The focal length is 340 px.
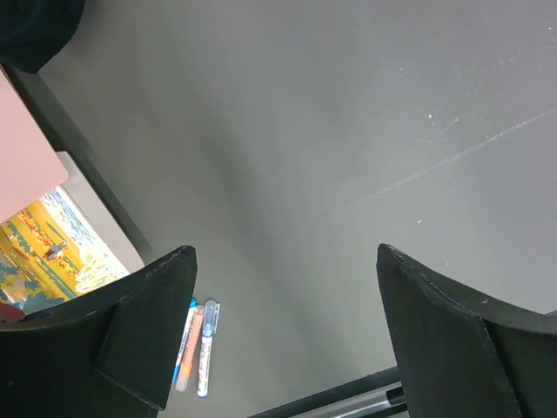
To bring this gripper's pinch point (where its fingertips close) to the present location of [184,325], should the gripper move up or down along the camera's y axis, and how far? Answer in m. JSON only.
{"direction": "down", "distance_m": 0.026}

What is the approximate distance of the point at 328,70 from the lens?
0.279m

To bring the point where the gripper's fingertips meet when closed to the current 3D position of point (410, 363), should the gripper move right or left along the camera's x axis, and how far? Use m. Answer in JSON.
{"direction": "right", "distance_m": 0.040}

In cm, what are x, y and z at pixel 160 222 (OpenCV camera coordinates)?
(-12.3, 1.3, 34.2)

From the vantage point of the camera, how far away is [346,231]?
32.3 cm

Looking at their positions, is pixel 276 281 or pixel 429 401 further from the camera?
pixel 276 281

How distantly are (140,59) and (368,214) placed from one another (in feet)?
0.803

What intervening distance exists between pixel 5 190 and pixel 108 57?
0.143m

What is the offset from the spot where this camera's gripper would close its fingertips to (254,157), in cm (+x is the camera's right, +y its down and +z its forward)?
(-2.7, -6.7, 16.0)

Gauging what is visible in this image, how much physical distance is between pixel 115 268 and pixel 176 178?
0.099 m

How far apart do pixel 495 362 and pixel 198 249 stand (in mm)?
311

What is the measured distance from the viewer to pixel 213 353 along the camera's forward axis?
0.389 meters

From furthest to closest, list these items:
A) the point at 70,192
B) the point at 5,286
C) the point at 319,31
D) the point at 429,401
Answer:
the point at 5,286 → the point at 70,192 → the point at 319,31 → the point at 429,401

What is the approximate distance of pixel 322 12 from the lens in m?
0.266

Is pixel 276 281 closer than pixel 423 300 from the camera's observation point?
No

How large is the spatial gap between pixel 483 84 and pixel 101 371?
12.22 inches

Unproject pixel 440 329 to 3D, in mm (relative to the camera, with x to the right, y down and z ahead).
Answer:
(40, 31, 86)

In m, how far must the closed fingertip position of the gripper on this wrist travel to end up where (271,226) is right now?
0.181

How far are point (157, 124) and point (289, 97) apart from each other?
4.87 inches

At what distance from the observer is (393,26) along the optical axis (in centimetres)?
26.3

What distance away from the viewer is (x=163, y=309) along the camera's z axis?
0.361 ft

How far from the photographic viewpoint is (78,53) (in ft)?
0.975

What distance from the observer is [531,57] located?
0.850 feet

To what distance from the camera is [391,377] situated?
0.373 metres

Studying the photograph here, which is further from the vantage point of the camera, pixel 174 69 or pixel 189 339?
pixel 189 339

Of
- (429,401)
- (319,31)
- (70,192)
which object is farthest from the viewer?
(70,192)

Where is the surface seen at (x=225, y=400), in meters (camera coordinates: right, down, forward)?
(-0.070, 0.232, 0.411)
